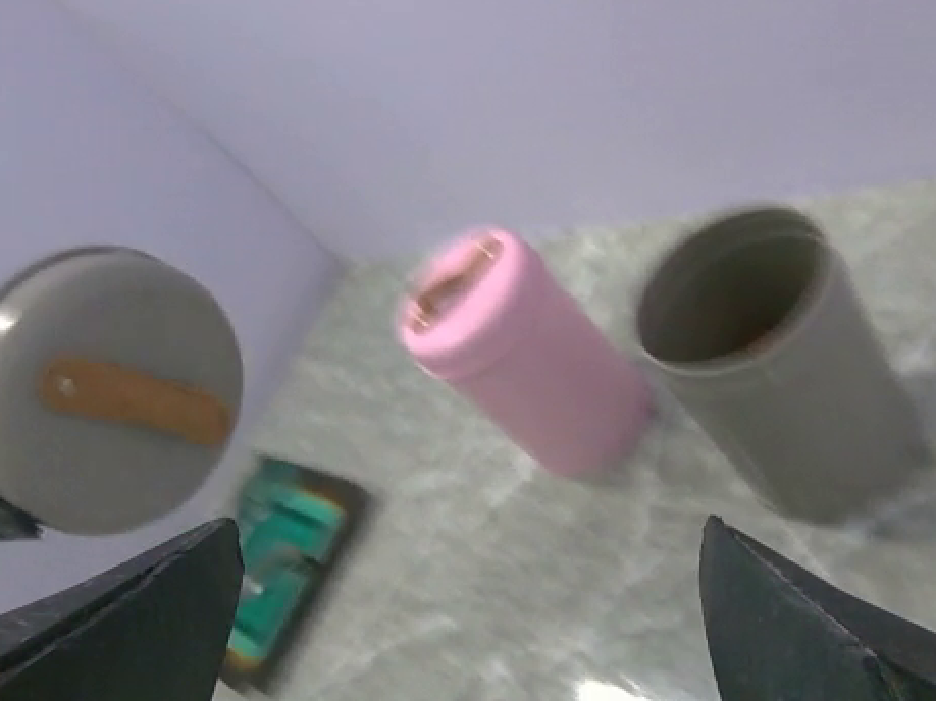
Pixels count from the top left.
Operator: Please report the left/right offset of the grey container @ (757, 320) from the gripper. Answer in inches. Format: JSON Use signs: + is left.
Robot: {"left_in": -6.2}
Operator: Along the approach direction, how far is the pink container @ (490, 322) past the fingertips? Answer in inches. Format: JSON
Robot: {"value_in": 11.5}
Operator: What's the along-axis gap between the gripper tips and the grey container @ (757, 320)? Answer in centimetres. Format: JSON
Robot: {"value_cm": 27.6}
